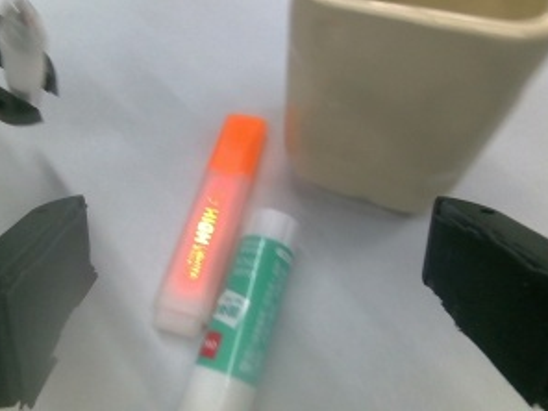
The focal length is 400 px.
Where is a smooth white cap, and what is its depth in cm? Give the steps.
Position in the image: (219, 393)
Edge pixels: (187, 388), (254, 388)
Span in pixels = 254 - 187 = 67 px
Physical span ≈ 2.4 cm
Distance = focal length · physical span / span in pixels = 400 · 2.4 / 67 = 14.3 cm
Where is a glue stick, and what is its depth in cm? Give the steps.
Position in the image: (230, 365)
Edge pixels: (217, 306), (273, 326)
Span in pixels = √((273 - 217)² + (326 - 306)²) = 59 px
Physical span ≈ 2.3 cm
Distance = focal length · physical span / span in pixels = 400 · 2.3 / 59 = 15.6 cm
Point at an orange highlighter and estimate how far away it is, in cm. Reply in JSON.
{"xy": [202, 256], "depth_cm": 18.1}
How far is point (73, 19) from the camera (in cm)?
31.7
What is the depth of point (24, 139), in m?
0.251
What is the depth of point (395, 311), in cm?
17.3
